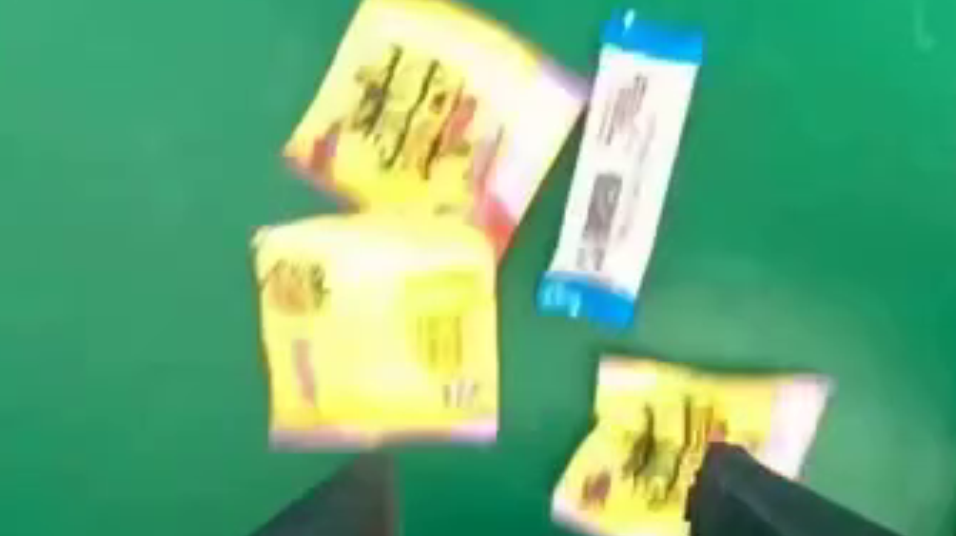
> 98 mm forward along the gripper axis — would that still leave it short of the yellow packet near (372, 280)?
yes
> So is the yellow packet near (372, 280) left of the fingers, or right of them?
For the yellow packet near (372, 280), it's left.
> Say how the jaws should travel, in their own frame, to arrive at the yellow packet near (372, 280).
Move 42 mm to the left, 37 mm down and 194 mm forward.
